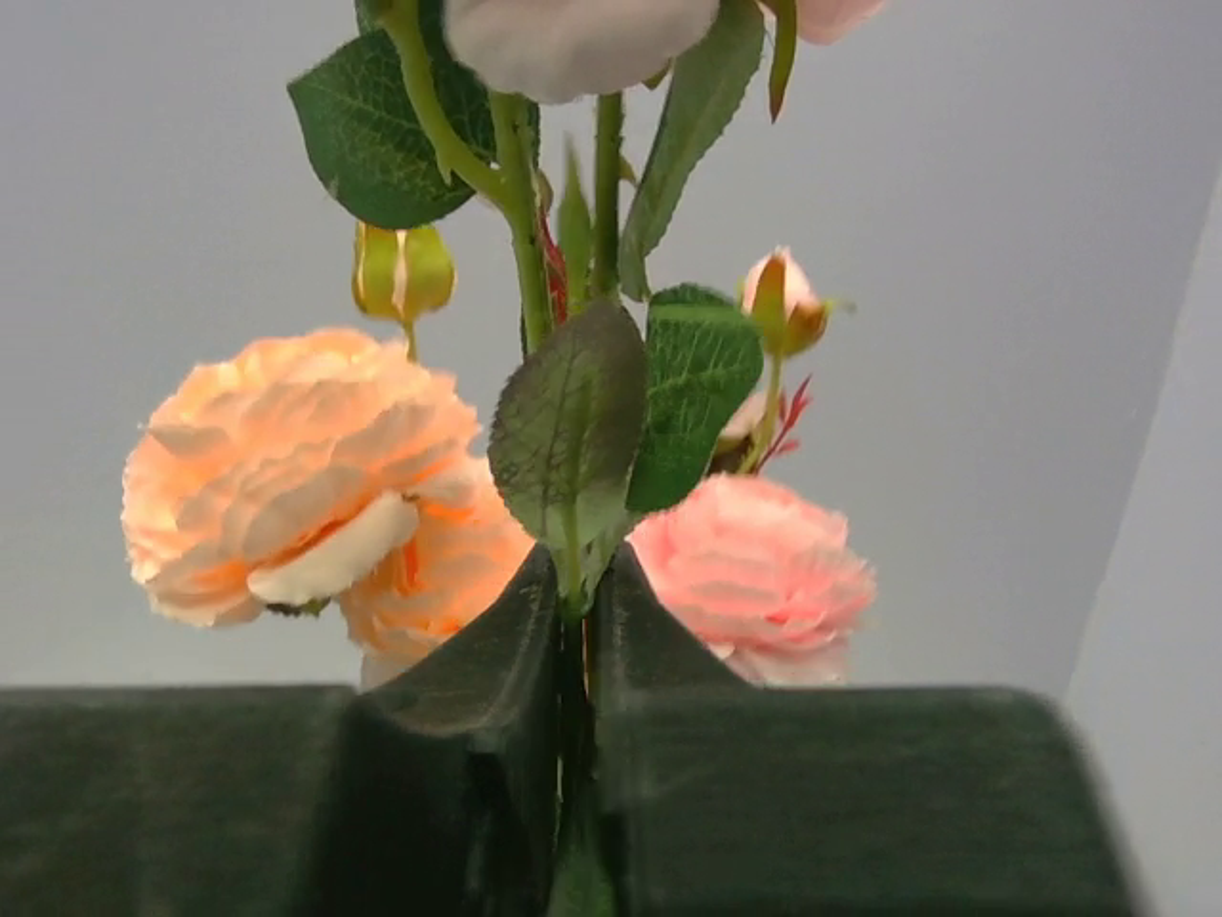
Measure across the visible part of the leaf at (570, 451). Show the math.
Actual span ≈ 1.9 cm
Opposite edges: (490, 434), (632, 465)
Span in pixels = √((632 − 490)² + (465 − 434)²) = 145 px
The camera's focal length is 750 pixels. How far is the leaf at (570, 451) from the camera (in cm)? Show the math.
Depth = focal length × actual span / span in pixels = 750 × 1.9 / 145 = 9.8 cm
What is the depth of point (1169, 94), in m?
0.417
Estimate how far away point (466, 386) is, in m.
0.477
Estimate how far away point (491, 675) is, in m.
0.083
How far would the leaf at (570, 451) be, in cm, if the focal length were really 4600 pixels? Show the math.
Depth = focal length × actual span / span in pixels = 4600 × 1.9 / 145 = 60.3 cm
